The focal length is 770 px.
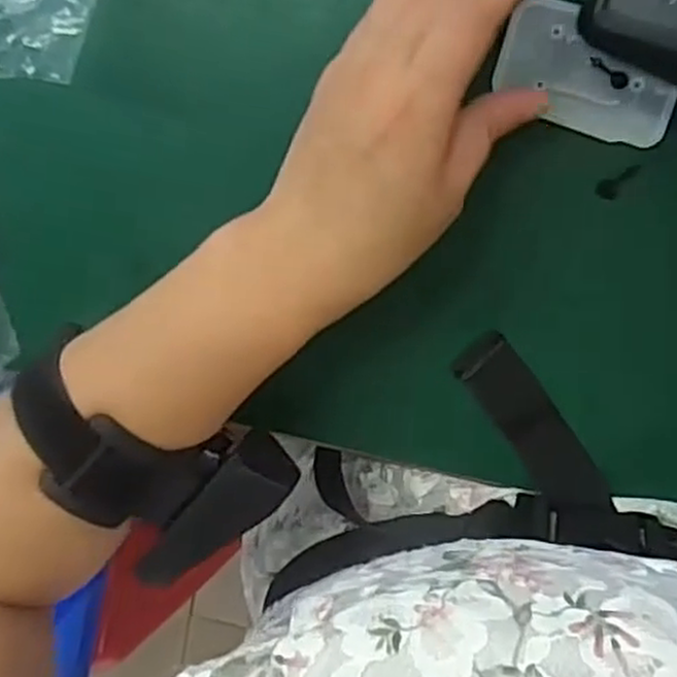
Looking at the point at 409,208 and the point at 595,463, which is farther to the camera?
the point at 595,463

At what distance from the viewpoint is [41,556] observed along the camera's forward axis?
11.42 inches

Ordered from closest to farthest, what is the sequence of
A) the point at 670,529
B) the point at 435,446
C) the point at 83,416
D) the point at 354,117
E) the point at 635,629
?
the point at 635,629, the point at 354,117, the point at 83,416, the point at 670,529, the point at 435,446

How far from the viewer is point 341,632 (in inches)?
7.66

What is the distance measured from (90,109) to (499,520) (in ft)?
0.787

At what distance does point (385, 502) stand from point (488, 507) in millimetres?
55

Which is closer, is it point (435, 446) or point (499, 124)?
point (499, 124)

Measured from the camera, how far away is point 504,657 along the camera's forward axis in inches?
7.29

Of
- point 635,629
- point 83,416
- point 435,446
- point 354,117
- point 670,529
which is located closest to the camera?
point 635,629

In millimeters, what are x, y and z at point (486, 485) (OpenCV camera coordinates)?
(65, 63, 332)

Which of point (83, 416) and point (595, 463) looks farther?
point (595, 463)

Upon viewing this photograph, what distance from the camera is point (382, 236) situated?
25.3cm

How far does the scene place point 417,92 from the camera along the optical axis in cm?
23.8

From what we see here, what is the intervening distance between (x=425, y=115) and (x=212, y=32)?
0.390ft

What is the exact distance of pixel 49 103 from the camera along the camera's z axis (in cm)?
32.4

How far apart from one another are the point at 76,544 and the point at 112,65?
7.41 inches

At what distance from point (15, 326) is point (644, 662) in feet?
0.916

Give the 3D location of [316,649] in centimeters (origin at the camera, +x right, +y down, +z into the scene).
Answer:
(-0.4, 7.5, 19.3)

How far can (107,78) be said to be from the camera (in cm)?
32.1

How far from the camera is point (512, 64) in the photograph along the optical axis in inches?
11.31

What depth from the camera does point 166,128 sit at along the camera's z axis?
1.056 feet

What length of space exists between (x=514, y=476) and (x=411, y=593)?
0.451ft

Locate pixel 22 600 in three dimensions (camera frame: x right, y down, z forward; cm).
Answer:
(-10.8, 9.0, 28.7)
